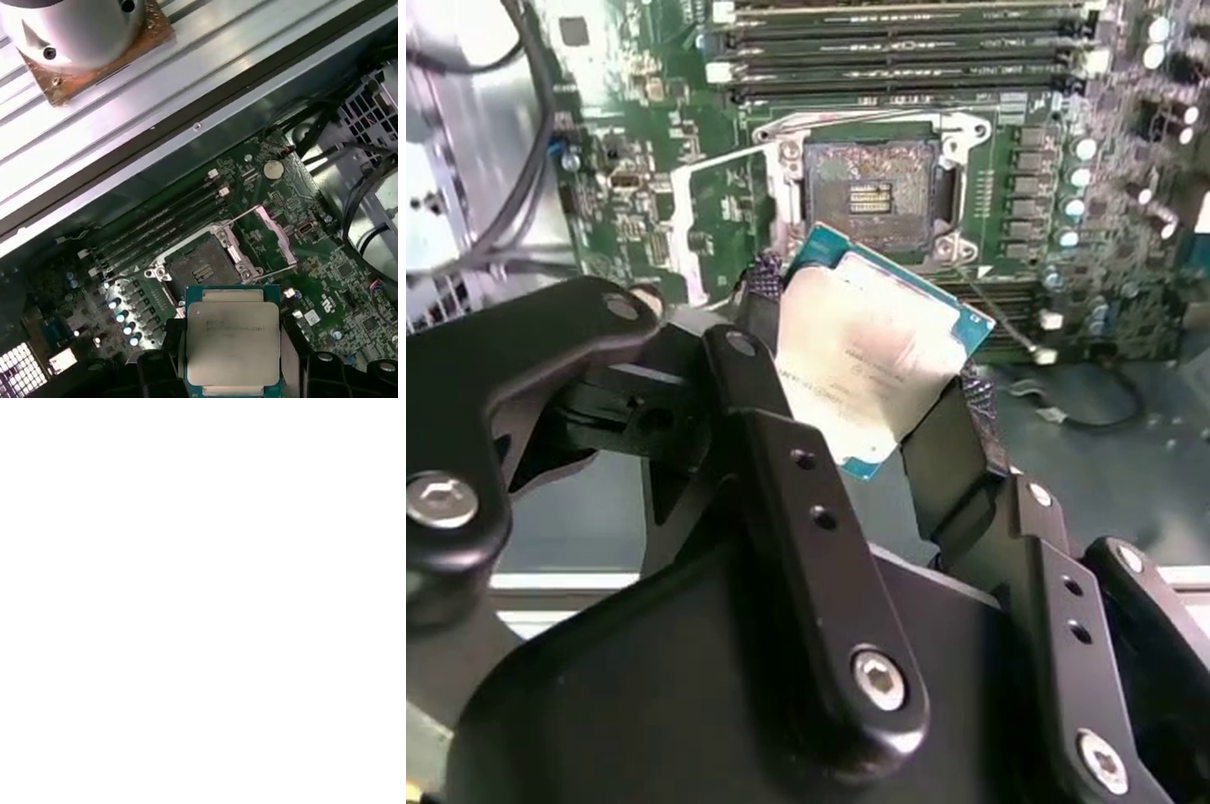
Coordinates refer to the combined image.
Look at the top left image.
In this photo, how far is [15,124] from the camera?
36.4 centimetres

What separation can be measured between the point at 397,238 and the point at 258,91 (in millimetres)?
250

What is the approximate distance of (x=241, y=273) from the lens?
319 mm

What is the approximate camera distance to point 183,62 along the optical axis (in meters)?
0.361

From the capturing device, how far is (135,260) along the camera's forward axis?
331 mm

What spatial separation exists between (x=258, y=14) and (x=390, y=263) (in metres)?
0.303

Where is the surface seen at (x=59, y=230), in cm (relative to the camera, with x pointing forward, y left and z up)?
(26.6, 11.1, -2.5)

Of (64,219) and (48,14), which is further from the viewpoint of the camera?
(48,14)

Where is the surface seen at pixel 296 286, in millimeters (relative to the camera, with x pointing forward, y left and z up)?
(322, -97, -87)

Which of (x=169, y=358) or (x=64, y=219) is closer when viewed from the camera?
(x=169, y=358)

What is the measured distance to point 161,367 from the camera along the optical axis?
0.103 m

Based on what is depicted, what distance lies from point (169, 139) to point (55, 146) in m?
0.224

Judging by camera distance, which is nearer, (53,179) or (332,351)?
(332,351)

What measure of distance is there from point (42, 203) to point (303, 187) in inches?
9.46

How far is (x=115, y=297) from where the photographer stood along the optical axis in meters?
0.330

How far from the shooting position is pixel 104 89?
0.364 m

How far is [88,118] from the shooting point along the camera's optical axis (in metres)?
0.362
